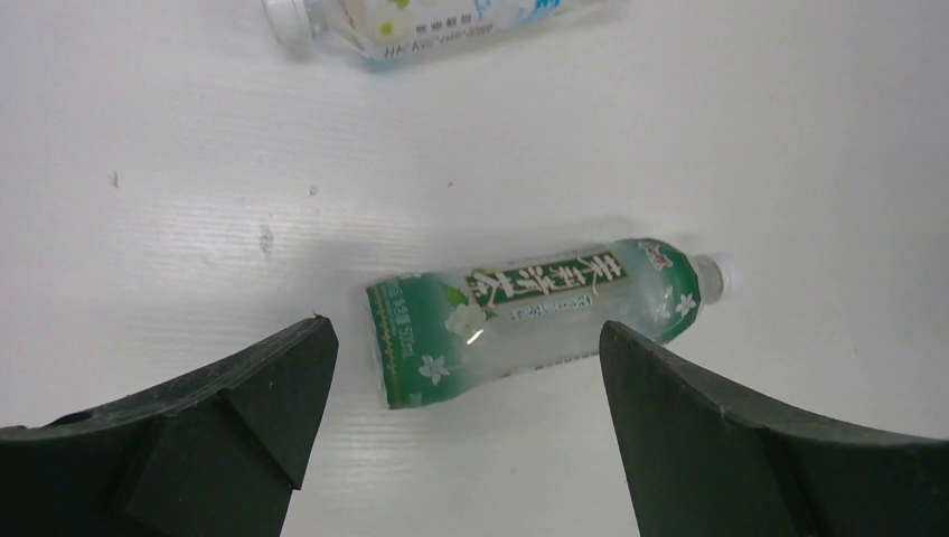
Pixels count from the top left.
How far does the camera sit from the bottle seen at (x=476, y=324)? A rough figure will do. 9 inches
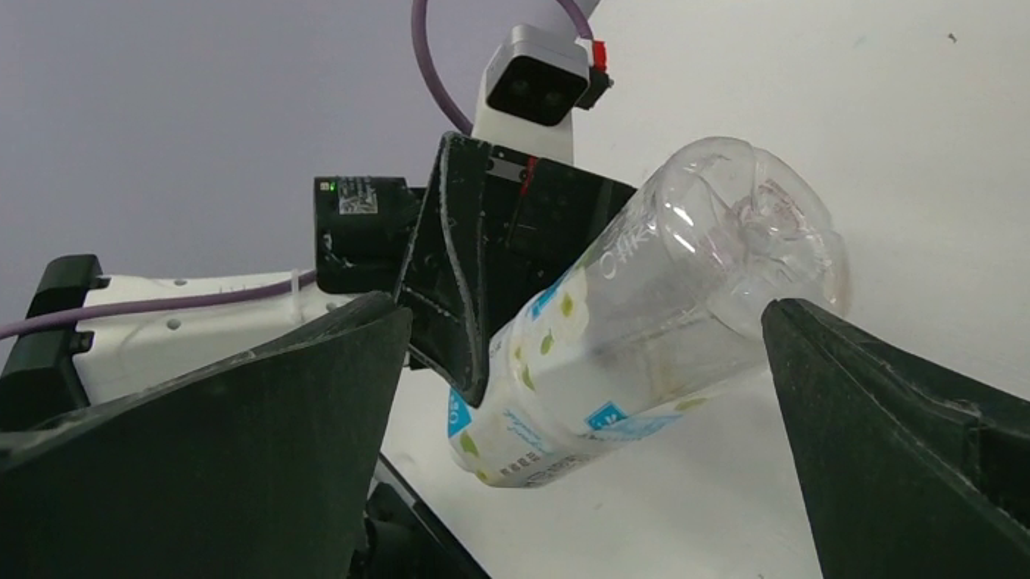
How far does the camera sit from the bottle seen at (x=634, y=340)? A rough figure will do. 7 inches
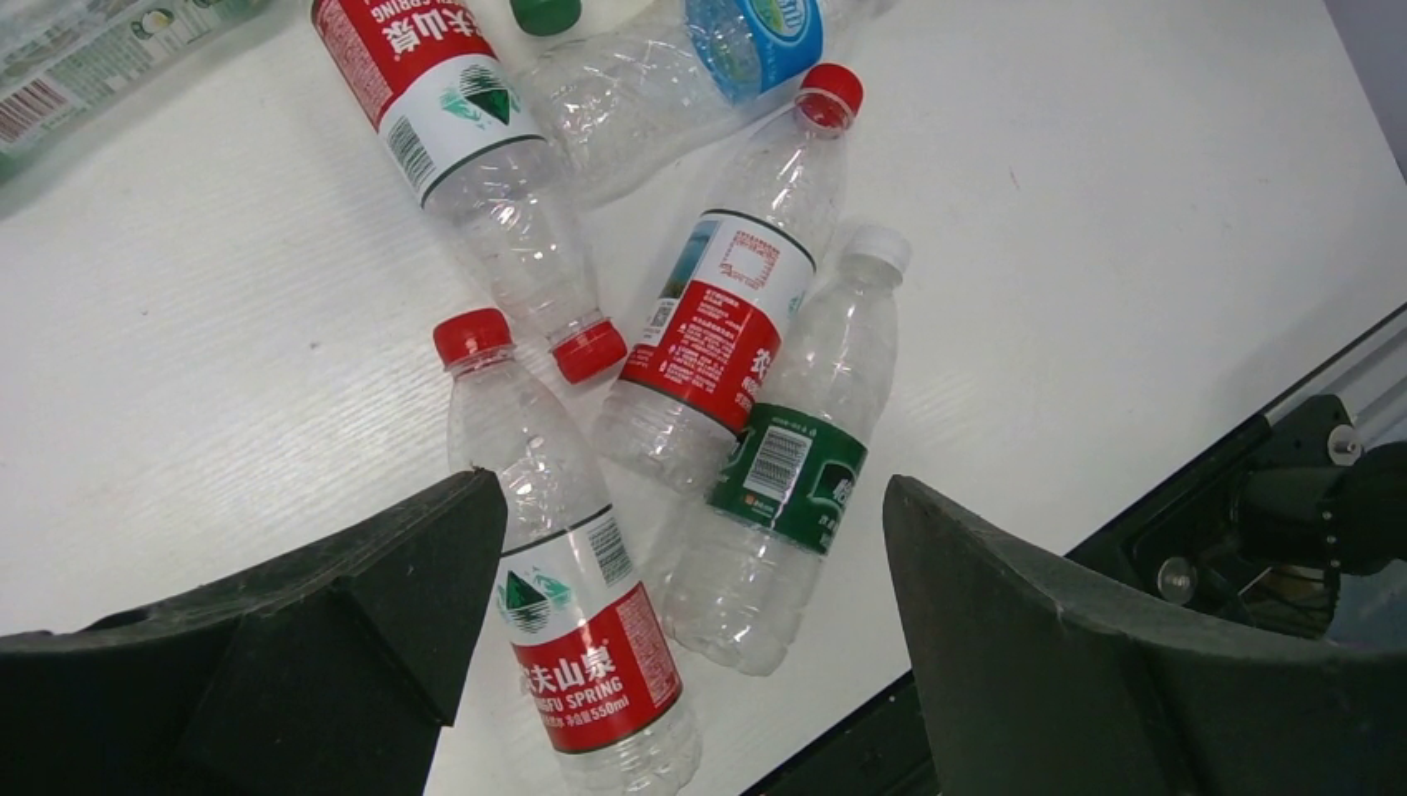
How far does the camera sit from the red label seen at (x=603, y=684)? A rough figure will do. 12 inches
